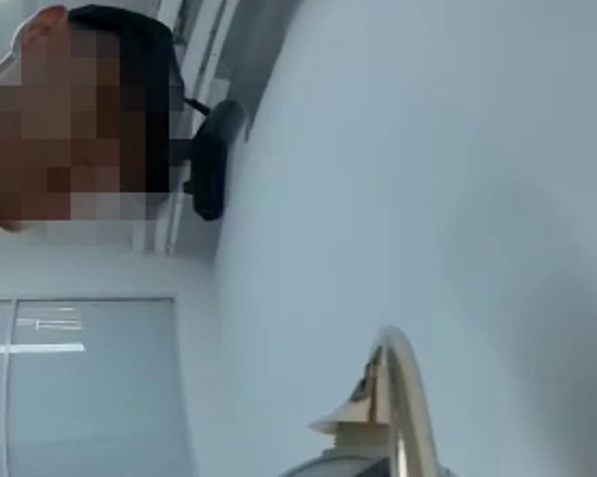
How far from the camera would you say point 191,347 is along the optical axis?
7.228 feet

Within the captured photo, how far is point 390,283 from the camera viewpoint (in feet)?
1.900

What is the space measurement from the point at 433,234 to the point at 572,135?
0.255 metres

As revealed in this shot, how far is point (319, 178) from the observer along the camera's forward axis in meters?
0.931

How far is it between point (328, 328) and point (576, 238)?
0.613 metres

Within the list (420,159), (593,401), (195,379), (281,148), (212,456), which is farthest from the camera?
(195,379)

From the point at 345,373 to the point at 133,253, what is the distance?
7.718 ft

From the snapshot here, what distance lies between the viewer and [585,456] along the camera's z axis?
20.7cm

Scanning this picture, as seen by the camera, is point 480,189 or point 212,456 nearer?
point 480,189

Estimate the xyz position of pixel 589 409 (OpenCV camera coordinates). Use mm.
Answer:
(306, 178, 220)

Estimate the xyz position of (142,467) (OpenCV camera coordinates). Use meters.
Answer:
(-1.029, 1.283, 1.661)

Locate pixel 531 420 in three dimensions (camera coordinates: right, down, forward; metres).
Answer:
(0.276, 0.218, 0.281)

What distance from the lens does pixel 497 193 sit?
0.388 meters

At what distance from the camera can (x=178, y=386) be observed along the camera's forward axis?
2.039 m

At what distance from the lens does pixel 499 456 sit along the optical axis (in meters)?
0.309

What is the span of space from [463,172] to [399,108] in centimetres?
24.1

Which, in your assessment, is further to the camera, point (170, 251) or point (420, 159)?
point (170, 251)

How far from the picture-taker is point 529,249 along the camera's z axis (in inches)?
13.01

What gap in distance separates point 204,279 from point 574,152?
8.440 feet

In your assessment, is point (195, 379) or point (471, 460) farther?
point (195, 379)

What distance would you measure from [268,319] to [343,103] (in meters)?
0.806

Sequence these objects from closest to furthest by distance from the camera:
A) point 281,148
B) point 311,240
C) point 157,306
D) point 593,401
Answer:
point 593,401 < point 311,240 < point 281,148 < point 157,306

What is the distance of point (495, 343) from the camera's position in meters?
0.353
